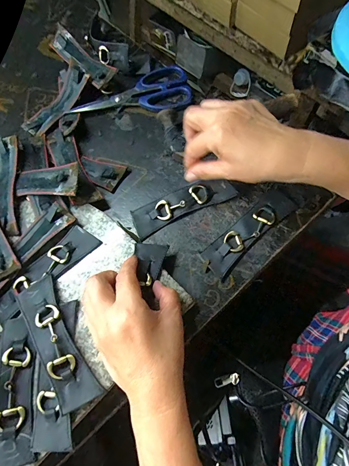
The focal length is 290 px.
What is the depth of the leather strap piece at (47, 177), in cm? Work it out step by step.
Opposite edges: (16, 180), (78, 180)
True size ~ 7.6 cm
Size in pixels = 78 - 16 = 62 px
Depth = focal length * true size / size in pixels = 290 * 7.6 / 62 = 35.5 cm
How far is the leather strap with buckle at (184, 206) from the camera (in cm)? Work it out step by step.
Opposite edges: (135, 228), (230, 183)
True size ~ 13.3 cm
Size in pixels = sqrt((230 - 135)**2 + (228 - 183)**2) = 105 px
Depth = focal length * true size / size in pixels = 290 * 13.3 / 105 = 36.7 cm
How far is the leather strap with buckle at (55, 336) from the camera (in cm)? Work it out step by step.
Opposite edges: (29, 283), (84, 405)
True size ~ 13.6 cm
Size in pixels = sqrt((84 - 29)**2 + (405 - 283)**2) = 134 px
Depth = focal length * true size / size in pixels = 290 * 13.6 / 134 = 29.4 cm
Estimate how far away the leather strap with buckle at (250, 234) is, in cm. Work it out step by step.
Opposite edges: (207, 272), (285, 195)
True size ~ 13.0 cm
Size in pixels = sqrt((285 - 207)**2 + (272 - 195)**2) = 110 px
Depth = focal length * true size / size in pixels = 290 * 13.0 / 110 = 34.3 cm
